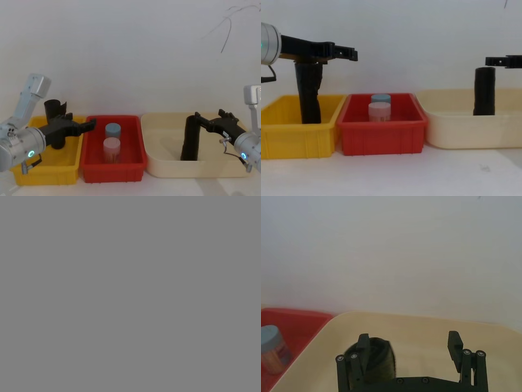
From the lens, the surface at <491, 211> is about 0.23 metres away.
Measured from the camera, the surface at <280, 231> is 0.36 metres away.
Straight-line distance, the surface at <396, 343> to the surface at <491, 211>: 0.28 metres.
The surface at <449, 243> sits 0.27 metres from the camera.
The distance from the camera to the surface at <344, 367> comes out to 0.14 metres.
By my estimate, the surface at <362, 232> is 0.31 metres from the camera.
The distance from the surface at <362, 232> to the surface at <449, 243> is 0.14 metres.
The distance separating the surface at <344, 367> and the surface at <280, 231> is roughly 0.33 metres.
